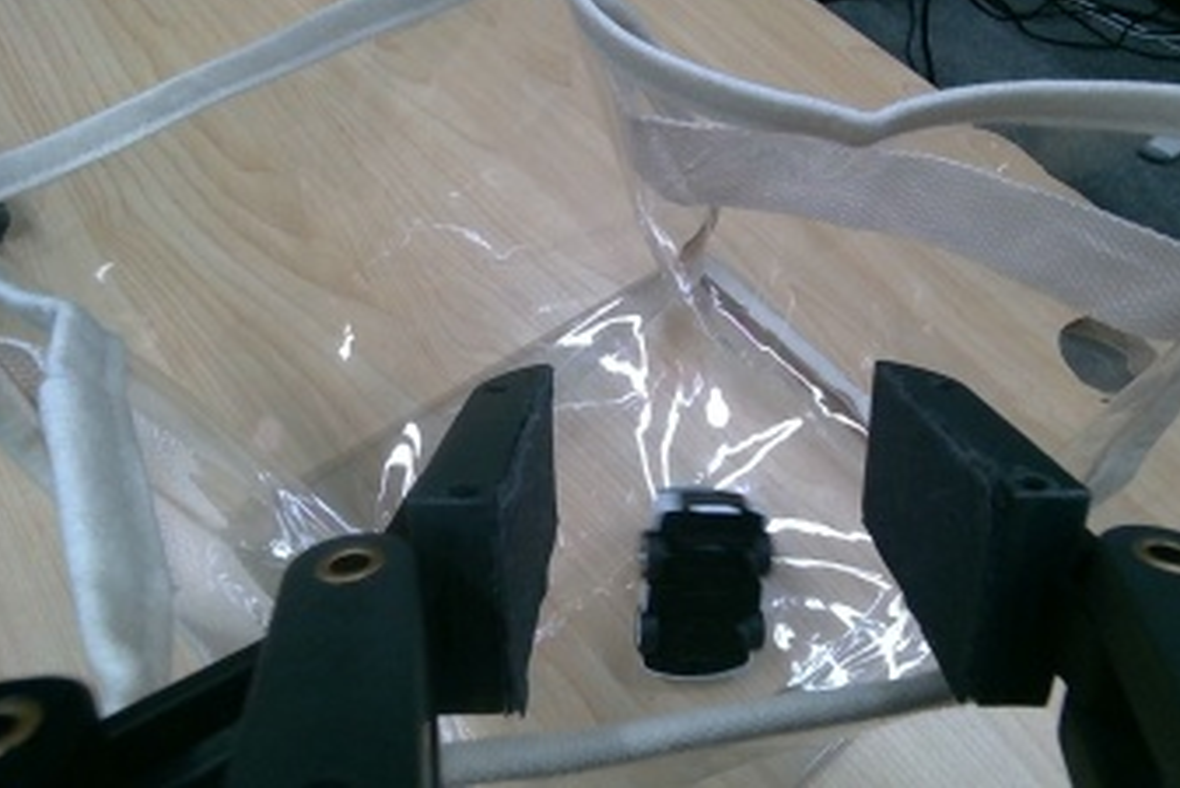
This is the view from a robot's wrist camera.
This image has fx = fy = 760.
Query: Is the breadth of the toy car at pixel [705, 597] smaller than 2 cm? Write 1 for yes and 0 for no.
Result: 0
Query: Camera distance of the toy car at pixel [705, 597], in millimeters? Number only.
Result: 241
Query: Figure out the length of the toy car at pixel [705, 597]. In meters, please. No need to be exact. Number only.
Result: 0.06
